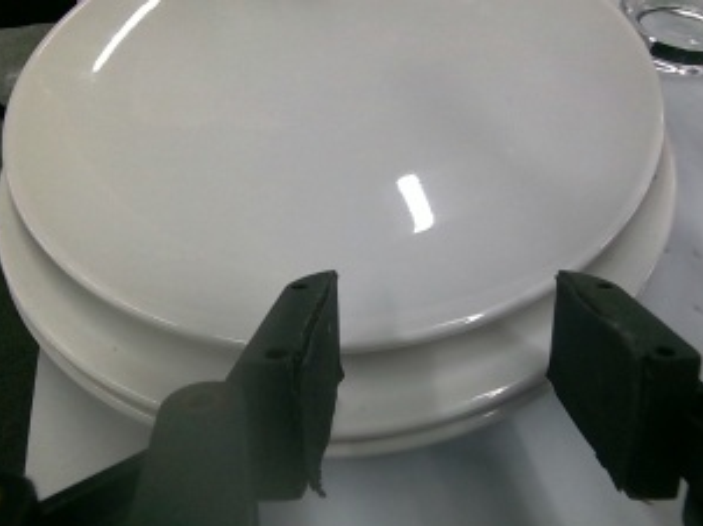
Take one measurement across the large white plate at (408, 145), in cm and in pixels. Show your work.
Physical size ≈ 16.6 cm
Opposite edges: (10, 175), (650, 175)
Apparent size = 650 − 10 = 640 px
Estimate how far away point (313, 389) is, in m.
0.08
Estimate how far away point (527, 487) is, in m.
0.12
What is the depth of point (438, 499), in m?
0.12
